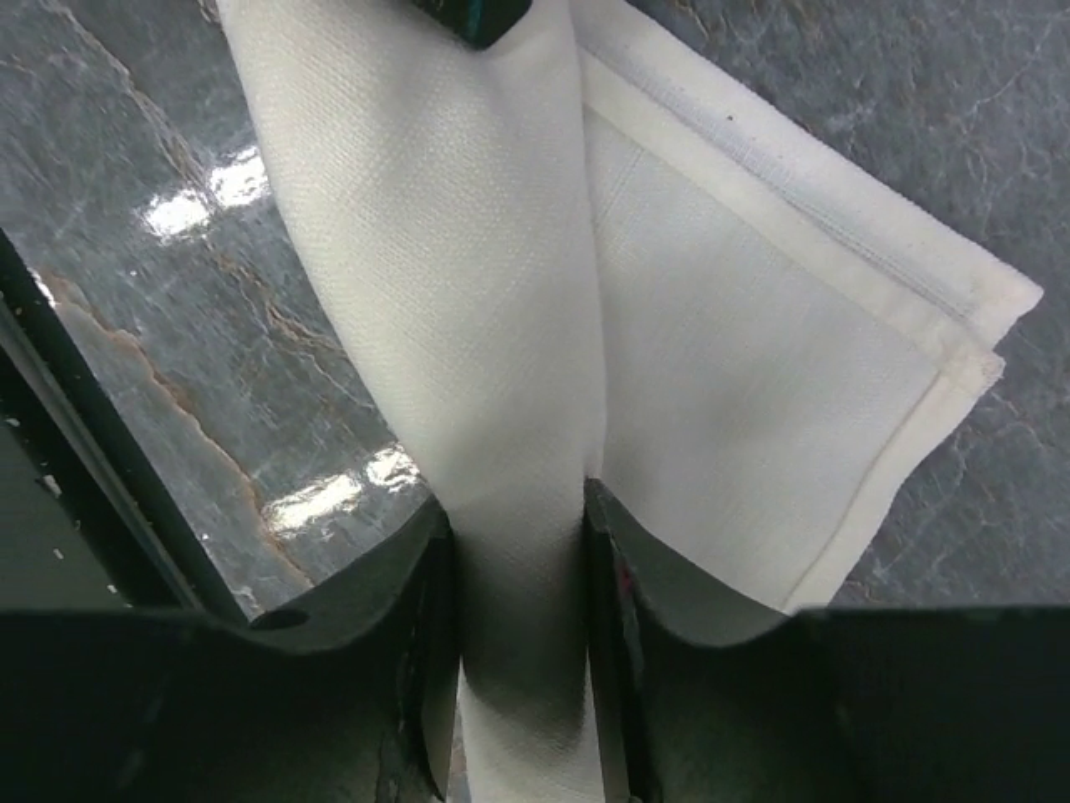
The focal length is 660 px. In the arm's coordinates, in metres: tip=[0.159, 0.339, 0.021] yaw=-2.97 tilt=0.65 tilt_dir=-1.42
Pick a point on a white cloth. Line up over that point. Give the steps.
White cloth: pixel (452, 251)
Spot straight below the gripper: (523, 494)
Gap right in the image ≈ -0.012 m
Gap up in the image ≈ 0.054 m
Image right, in the arm's axes = (cos(yaw), sin(yaw)) = (cos(-2.97), sin(-2.97)) = (-0.985, -0.171)
Image up, in the arm's axes = (-sin(yaw), cos(yaw)) = (0.171, -0.985)
Move = gap right * image right + gap up * image up = -0.012 * (-0.985, -0.171) + 0.054 * (0.171, -0.985) = (0.021, -0.051) m
Goal = tip + move = (0.159, 0.339) + (0.021, -0.051) = (0.180, 0.288) m
Distance to move = sqrt(0.021^2 + (-0.051)^2) = 0.055 m
Already lined up (within 0.02 m)? 0.055 >= 0.02, so no
